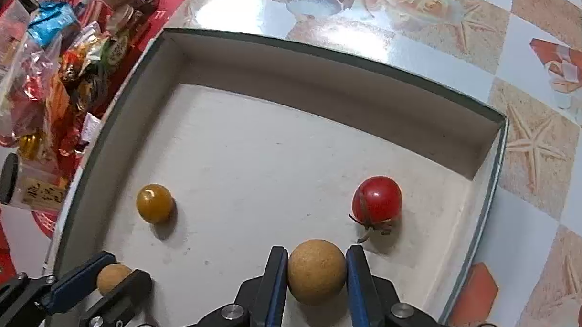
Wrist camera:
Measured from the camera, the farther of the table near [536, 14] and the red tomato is the table.
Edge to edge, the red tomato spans 0.022 metres.
